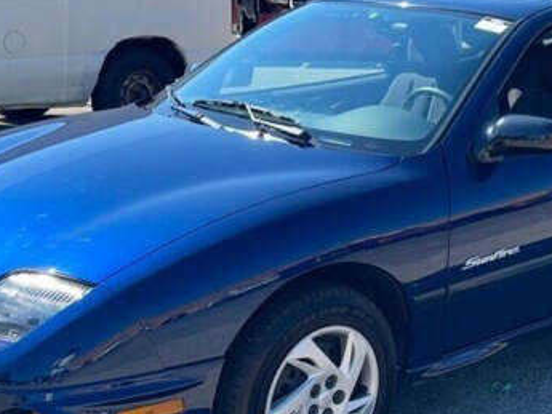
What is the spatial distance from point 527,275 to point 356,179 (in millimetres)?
845

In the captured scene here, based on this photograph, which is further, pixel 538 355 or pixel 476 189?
pixel 538 355

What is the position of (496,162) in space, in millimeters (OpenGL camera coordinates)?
(788, 161, -3923)

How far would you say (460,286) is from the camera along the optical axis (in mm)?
3845

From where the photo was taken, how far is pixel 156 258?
126 inches

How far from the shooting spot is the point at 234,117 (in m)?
4.30

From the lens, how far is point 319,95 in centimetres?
435

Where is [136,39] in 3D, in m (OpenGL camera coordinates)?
(-1.15, 1.39, -9.43)

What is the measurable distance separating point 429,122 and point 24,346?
1.68 meters

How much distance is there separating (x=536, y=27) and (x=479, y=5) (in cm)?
31

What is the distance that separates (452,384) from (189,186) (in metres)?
1.52

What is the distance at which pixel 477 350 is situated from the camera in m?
3.96

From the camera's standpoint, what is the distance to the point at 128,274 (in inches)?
124

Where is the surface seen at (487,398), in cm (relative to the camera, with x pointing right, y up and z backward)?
(83, -76, -431)

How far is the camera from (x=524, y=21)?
4300mm

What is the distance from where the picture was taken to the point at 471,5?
14.8ft

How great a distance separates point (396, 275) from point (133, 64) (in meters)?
6.19

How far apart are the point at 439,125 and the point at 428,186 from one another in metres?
0.30

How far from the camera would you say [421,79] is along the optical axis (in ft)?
13.8

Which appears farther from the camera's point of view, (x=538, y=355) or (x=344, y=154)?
(x=538, y=355)

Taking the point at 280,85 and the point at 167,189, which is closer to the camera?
the point at 167,189
